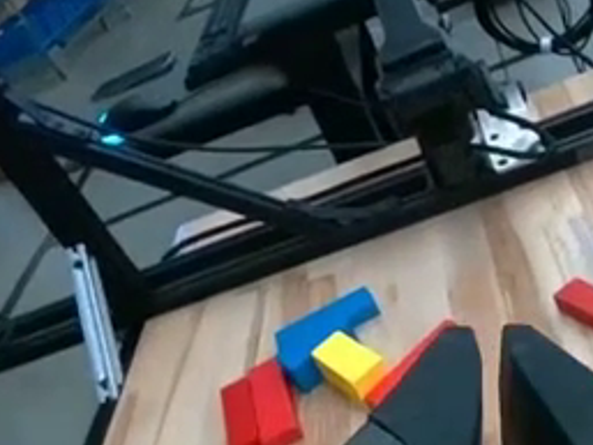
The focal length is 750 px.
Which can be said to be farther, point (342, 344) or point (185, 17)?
point (185, 17)

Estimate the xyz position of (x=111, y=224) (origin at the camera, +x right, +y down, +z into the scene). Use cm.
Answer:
(-73.3, 1.0, 319.8)

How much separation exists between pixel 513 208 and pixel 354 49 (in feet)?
1.533

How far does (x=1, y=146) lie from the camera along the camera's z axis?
704 mm

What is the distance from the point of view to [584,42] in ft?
4.774

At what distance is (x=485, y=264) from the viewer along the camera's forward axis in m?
0.623

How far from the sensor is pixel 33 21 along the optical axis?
5.288m

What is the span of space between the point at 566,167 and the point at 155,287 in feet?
1.450

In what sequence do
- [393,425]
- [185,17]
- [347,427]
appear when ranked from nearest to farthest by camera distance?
[393,425] < [347,427] < [185,17]

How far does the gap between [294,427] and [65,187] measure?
1.077 feet

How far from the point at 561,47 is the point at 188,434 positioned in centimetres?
116.8

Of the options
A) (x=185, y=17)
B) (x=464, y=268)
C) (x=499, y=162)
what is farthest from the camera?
(x=185, y=17)

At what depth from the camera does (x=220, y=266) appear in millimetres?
797

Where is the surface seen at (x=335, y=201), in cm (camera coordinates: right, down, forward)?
(4.4, -2.2, 78.8)

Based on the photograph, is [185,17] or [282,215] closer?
[282,215]

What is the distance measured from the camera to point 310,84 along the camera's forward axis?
3.510ft

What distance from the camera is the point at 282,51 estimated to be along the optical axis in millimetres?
1054

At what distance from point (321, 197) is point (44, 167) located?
281 mm

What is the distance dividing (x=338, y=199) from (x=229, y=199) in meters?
0.125

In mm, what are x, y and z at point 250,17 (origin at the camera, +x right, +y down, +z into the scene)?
(-59, -282, 1051)

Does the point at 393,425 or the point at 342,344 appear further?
the point at 342,344

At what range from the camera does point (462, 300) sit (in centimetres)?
59.9

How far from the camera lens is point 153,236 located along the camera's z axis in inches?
115.13
